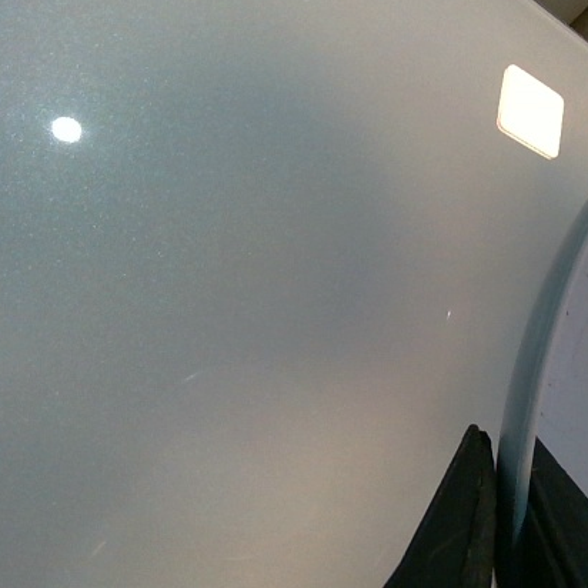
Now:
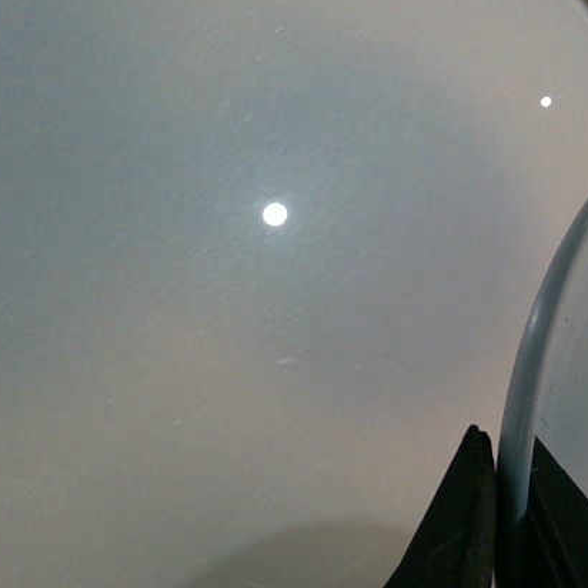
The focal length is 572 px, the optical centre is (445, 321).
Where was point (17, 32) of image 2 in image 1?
out of view
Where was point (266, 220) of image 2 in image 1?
out of view
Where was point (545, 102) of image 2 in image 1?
out of view
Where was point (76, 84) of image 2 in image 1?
out of view
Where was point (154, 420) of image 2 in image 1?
out of view
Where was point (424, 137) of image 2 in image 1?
out of view
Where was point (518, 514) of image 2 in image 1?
on the gripper
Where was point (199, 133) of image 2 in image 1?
out of view
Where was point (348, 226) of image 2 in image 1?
out of view
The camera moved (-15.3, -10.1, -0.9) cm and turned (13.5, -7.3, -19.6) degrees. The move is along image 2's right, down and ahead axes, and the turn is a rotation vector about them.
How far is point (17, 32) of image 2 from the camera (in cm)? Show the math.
Same point in image 1: out of view, so can't triangulate
Depth ≈ 27.9 cm
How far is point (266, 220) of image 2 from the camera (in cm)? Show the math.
Same point in image 1: out of view, so can't triangulate
Depth ≈ 31.9 cm
